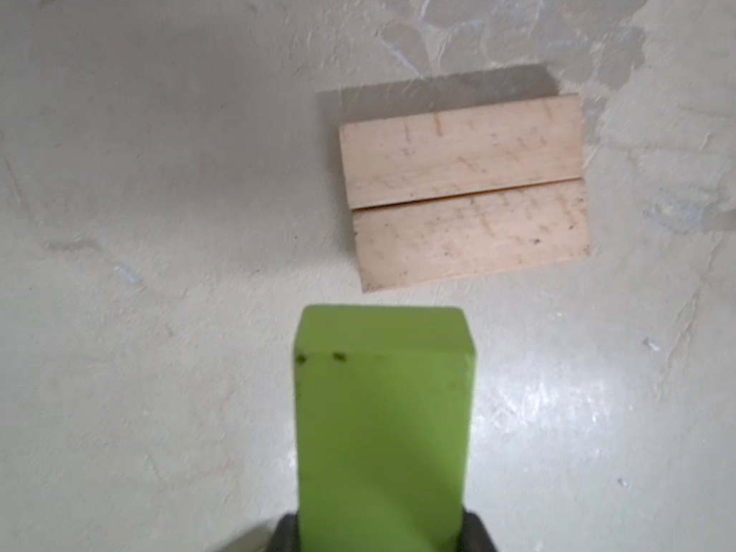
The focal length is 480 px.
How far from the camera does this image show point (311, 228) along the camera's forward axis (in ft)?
0.539

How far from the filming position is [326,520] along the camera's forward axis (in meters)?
0.091

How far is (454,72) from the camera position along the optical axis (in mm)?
152

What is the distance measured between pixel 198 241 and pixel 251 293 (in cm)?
2.4

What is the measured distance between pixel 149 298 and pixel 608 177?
0.163 meters

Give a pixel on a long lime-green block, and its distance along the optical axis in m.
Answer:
(381, 438), 0.084 m

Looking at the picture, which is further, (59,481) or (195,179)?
(59,481)

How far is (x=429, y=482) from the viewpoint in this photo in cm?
8.7

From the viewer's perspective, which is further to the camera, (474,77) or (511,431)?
(511,431)

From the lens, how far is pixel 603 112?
157 millimetres

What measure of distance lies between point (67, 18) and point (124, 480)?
0.492 ft

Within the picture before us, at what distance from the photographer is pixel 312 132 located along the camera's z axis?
156mm

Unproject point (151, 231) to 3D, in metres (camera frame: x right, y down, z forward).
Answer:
(-0.073, -0.015, 0.163)

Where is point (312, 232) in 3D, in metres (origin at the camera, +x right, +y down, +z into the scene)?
(-0.019, -0.015, 0.165)

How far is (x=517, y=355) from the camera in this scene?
17.9 cm

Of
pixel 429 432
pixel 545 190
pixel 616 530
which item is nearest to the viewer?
pixel 429 432

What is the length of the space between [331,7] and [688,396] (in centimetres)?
18.6

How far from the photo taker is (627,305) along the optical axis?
0.175 m
